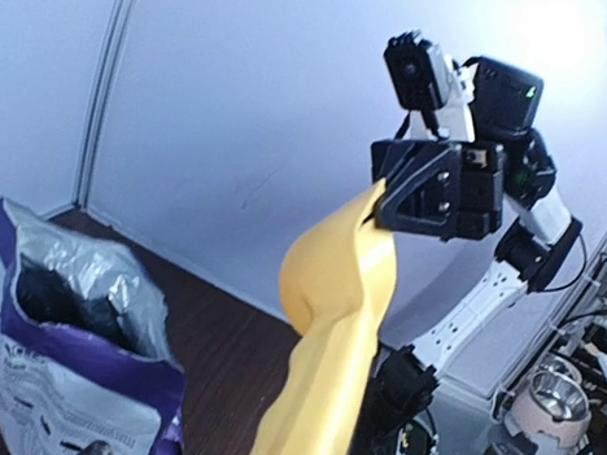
- the point at (445, 187)-the point at (560, 442) closer to camera: point at (445, 187)
- the point at (97, 81) depth value (mm): 813
- closer one (the point at (199, 265), the point at (200, 415)): point at (200, 415)
- depth to the point at (195, 253) (mm): 898
